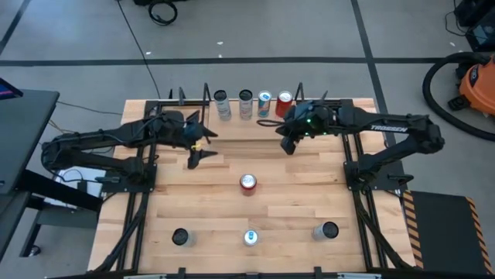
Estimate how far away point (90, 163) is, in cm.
78.1
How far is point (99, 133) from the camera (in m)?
0.688
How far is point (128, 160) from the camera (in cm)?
90.0
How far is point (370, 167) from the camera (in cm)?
88.5
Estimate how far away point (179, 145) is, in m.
0.768
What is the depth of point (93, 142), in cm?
67.5
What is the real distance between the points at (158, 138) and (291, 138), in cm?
39.8
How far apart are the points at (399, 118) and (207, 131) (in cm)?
57.0
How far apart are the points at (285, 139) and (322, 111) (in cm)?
15.1
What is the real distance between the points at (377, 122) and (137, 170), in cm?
80.9
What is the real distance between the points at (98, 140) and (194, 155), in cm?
26.4
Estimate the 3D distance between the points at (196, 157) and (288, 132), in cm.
30.0
